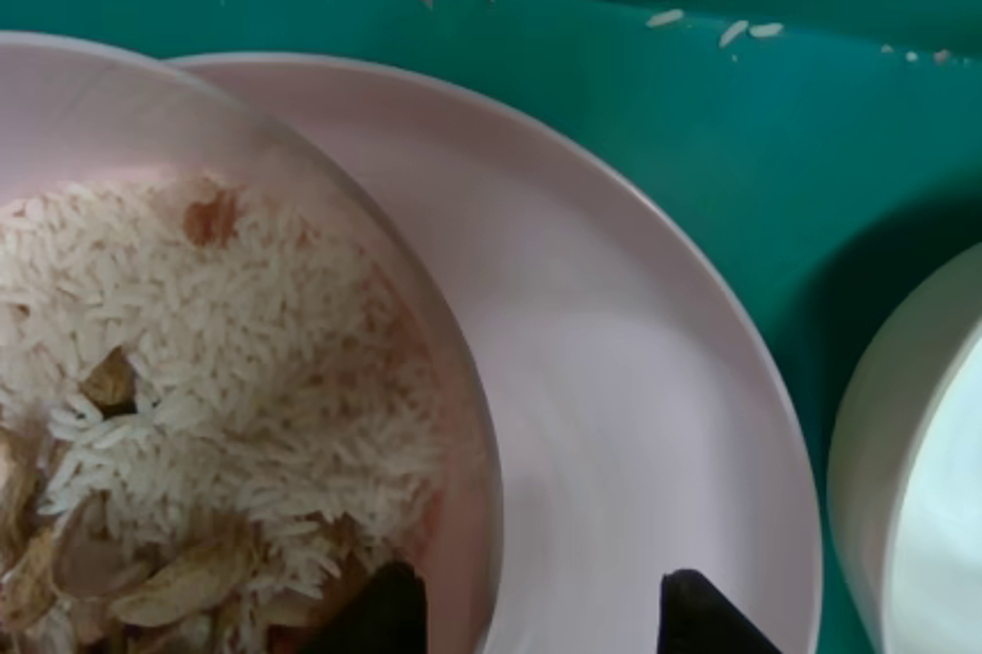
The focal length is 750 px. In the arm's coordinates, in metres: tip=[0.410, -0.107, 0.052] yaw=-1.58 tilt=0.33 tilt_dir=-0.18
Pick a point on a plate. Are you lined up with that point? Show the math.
Plate: pixel (658, 472)
Going straight down, the gripper lands at: (524, 470)
Offset right in the image ~ 0.026 m
Offset up in the image ~ -0.001 m
Image right, in the arm's axes = (cos(yaw), sin(yaw)) = (cos(-1.58), sin(-1.58)) = (-0.009, -1.000)
Image up, in the arm's axes = (-sin(yaw), cos(yaw)) = (1.000, -0.009)
Move = offset right * image right + offset up * image up = 0.026 * (-0.009, -1.000) + (-0.001) * (1.000, -0.009) = (-0.001, -0.026) m
New position = tip + move = (0.410, -0.107) + (-0.001, -0.026) = (0.409, -0.133) m
Distance to move = sqrt((-0.001)**2 + (-0.026)**2) = 0.026 m
Lined up (within 0.02 m)? 0.026 >= 0.02, so no
